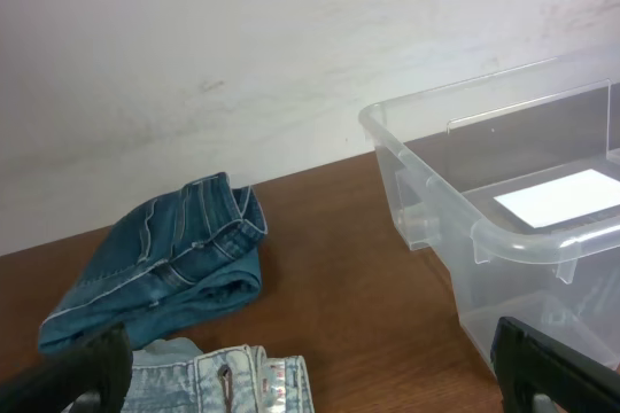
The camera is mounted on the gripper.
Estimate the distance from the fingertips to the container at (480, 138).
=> 15.3 in
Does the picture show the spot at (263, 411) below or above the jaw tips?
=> below
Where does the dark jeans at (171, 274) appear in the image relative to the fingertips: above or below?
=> above
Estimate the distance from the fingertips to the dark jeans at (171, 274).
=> 11.6 in
